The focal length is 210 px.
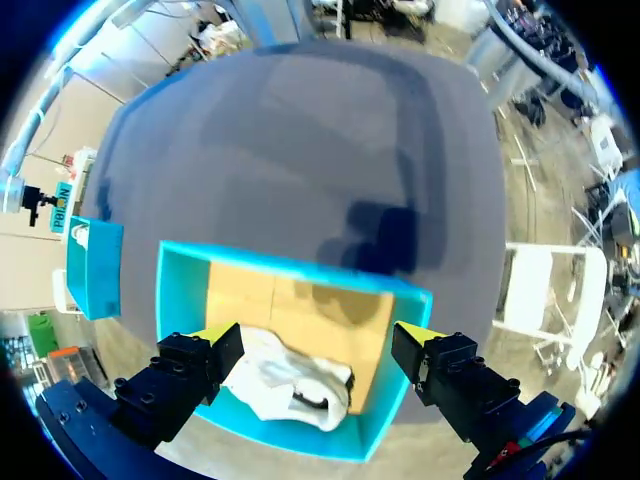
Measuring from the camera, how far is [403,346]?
9.5cm

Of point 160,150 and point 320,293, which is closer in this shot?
point 320,293

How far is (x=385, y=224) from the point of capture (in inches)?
13.80

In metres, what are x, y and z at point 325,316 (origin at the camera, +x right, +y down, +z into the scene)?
(0.013, 0.124, 0.352)

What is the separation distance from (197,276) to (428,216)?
1.442ft

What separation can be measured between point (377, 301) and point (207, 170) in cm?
44.6

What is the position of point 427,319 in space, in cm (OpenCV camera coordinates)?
(12.0, 8.2, 20.1)

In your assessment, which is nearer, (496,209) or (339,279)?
(339,279)

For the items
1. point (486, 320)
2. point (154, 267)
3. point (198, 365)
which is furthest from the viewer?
point (154, 267)

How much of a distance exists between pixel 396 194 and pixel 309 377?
335 millimetres

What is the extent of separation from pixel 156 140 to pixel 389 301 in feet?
2.531

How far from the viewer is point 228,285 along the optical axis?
0.380m

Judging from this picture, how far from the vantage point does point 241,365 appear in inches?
10.71

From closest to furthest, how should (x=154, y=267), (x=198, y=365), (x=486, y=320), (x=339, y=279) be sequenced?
1. (x=198, y=365)
2. (x=339, y=279)
3. (x=486, y=320)
4. (x=154, y=267)

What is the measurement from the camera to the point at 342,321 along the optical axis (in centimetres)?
34.8

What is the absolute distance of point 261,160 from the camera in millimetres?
392

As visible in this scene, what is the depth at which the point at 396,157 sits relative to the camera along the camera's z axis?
14.00 inches

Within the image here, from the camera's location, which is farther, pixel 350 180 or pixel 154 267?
pixel 154 267

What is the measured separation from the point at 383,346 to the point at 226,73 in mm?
816

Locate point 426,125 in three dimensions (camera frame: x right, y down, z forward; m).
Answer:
(0.228, -0.251, 0.351)

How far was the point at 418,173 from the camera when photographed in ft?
1.141

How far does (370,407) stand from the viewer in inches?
11.13

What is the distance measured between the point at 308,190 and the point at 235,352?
316 mm
